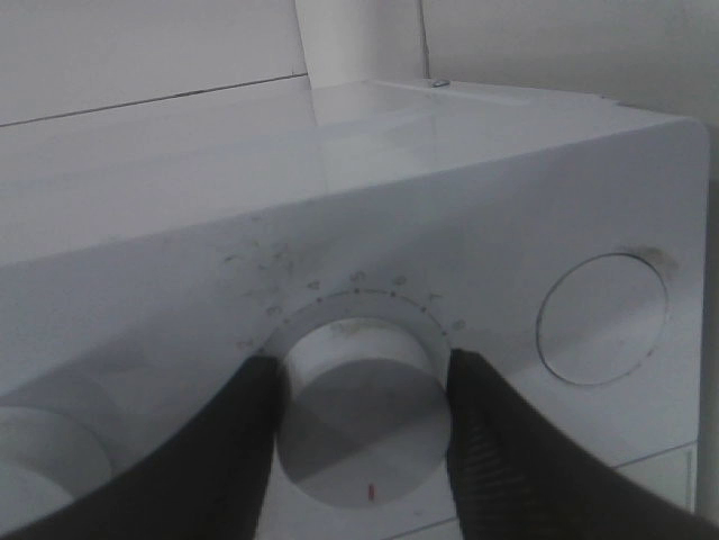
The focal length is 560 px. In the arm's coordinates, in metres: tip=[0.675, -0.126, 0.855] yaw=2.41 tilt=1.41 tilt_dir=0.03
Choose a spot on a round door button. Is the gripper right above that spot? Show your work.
Round door button: pixel (601, 321)
Going straight down, the gripper lands at: (360, 393)
Gap right in the picture: about -0.007 m, after correcting for the viewing angle (in raw pixels, the point is right of the landing spot)
Gap up in the picture: about -0.012 m, after correcting for the viewing angle (in raw pixels, the point is above the landing spot)
Picture right, in the arm's axes = (cos(yaw), sin(yaw)) = (cos(2.41), sin(2.41)) = (-0.744, 0.668)
Picture up, in the arm's axes = (-sin(yaw), cos(yaw)) = (-0.668, -0.744)
Move = gap right * picture right + gap up * picture up = -0.007 * (-0.744, 0.668) + (-0.012) * (-0.668, -0.744) = (0.013, 0.004) m
New position = tip + move = (0.675, -0.126) + (0.013, 0.004) = (0.688, -0.122) m
Distance to move = sqrt(0.013^2 + 0.004^2) = 0.014 m
Lined up (within 0.02 m)? 0.014 < 0.02, so yes
